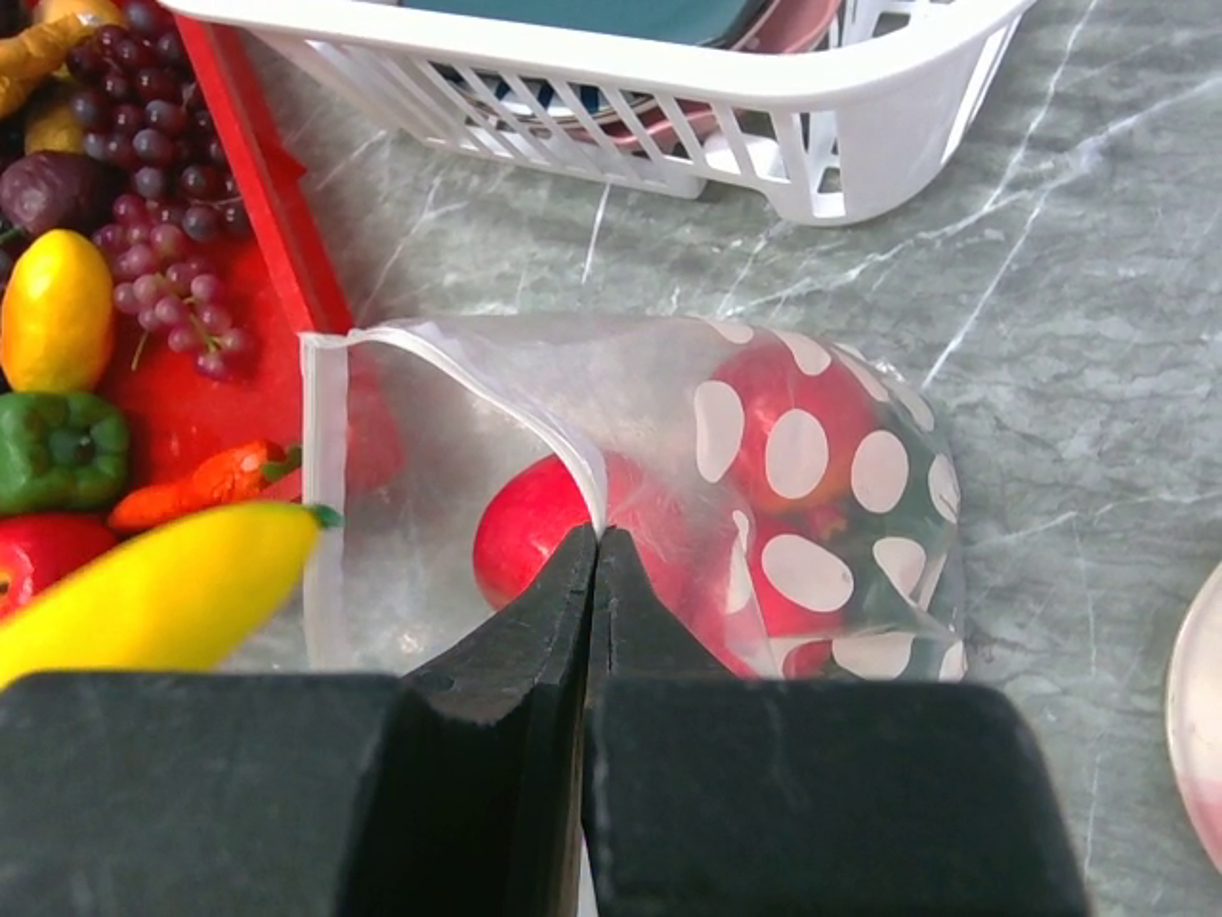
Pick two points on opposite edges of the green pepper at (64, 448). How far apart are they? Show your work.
Real size: about 6.8 cm
Edges: (64, 394), (64, 509)
Apparent size = 509 - 394 = 115 px
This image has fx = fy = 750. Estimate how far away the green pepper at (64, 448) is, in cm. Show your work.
Distance from the camera = focal length * real size / apparent size = 750 * 6.8 / 115 = 44.3 cm
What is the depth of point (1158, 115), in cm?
34.0
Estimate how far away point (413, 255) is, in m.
0.44
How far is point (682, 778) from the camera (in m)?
0.03
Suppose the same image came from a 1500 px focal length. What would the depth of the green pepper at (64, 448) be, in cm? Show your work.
Distance from the camera = focal length * real size / apparent size = 1500 * 6.8 / 115 = 88.7 cm
